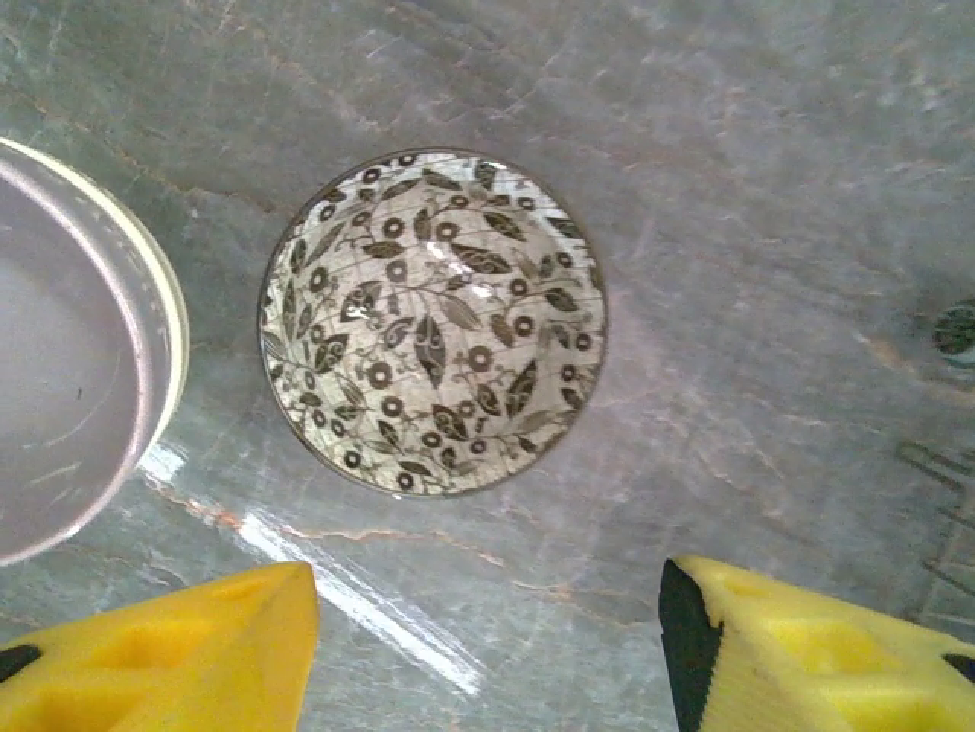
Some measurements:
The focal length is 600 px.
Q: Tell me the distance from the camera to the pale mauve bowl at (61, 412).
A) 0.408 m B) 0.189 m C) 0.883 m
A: B
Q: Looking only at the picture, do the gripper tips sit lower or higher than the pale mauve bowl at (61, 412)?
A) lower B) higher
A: A
